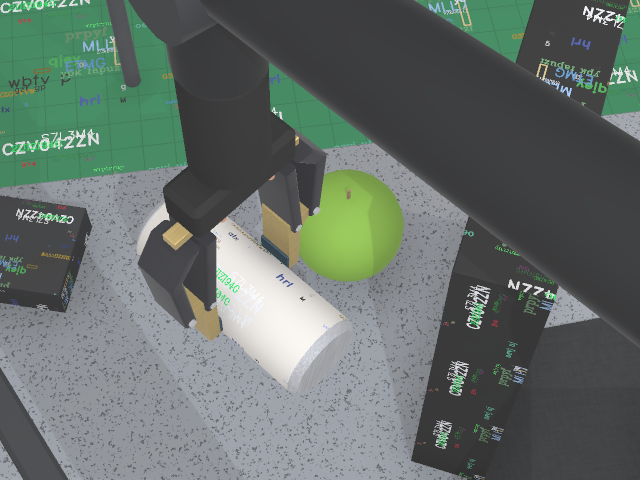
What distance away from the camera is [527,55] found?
0.633 metres

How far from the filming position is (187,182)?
1.818ft

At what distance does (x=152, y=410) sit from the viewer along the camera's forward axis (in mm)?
828

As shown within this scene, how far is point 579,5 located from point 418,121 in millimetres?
358

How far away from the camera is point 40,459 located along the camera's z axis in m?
0.261

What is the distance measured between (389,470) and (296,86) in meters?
1.261

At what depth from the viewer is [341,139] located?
193.7 centimetres

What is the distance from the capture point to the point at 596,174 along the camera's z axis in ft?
0.950

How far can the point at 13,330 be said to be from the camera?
85.9 centimetres

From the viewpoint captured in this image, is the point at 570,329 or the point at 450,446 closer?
the point at 450,446

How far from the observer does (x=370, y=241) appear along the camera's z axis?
0.824m

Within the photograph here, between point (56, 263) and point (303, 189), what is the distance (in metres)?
0.282

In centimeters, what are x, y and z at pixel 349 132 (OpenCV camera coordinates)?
(4.9, -18.0, 194.4)

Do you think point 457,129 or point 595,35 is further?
point 595,35

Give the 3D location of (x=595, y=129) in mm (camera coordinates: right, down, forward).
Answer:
(71, -29, 301)

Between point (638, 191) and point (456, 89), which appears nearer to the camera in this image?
point (638, 191)

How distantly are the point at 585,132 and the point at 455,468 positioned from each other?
1.724 feet
